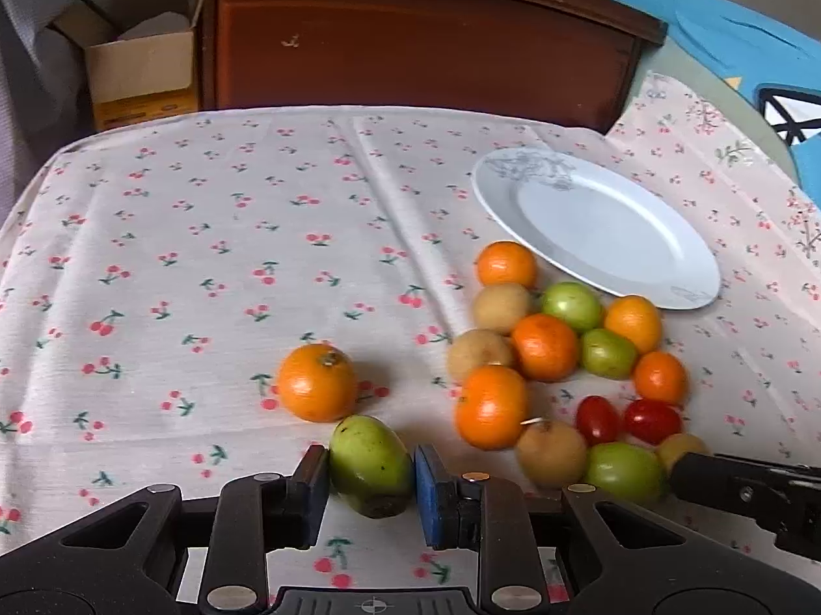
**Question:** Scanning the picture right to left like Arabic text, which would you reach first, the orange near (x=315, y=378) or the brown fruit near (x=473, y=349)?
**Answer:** The brown fruit

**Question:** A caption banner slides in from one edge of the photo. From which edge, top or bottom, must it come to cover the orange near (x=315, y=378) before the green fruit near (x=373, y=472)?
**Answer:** Top

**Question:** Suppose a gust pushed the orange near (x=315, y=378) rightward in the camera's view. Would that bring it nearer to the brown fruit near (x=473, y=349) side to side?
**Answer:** Yes

